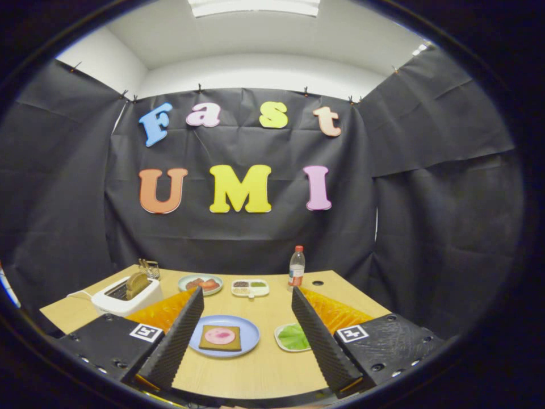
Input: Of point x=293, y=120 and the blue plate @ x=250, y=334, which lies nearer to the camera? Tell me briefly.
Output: The blue plate @ x=250, y=334 is closer.
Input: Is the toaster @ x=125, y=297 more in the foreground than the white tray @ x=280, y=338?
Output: yes
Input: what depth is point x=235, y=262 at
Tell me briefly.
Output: Estimated at 99.9cm.
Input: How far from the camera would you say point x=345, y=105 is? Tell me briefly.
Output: Looks like 116.3cm.
